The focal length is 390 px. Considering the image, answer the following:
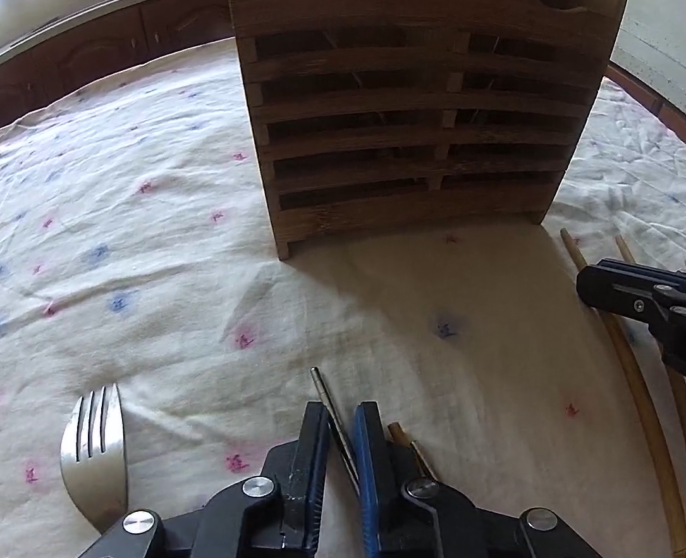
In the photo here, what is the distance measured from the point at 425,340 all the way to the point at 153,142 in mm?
219

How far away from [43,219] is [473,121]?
0.245 m

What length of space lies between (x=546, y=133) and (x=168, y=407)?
0.186 metres

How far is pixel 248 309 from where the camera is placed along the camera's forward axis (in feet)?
0.492

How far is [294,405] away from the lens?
12.6cm

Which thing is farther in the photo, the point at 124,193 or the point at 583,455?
the point at 124,193

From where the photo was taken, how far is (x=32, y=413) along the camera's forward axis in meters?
0.116

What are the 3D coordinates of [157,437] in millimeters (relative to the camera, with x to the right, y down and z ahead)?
(-64, 53, 115)

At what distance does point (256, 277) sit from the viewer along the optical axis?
161 millimetres

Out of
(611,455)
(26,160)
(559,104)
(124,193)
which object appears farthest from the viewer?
(26,160)

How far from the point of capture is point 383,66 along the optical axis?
0.112 m

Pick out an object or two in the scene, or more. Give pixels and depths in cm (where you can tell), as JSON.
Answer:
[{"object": "metal chopstick", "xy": [325, 400]}, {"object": "wooden holder", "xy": [419, 109], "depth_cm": 12.7}]

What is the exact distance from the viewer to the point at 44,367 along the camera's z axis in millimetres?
130

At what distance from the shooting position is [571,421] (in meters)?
0.120

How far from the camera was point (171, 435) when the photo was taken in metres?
0.117

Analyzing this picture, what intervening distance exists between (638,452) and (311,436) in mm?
129

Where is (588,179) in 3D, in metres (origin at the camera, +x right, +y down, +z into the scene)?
(0.164, -0.070, 0.219)
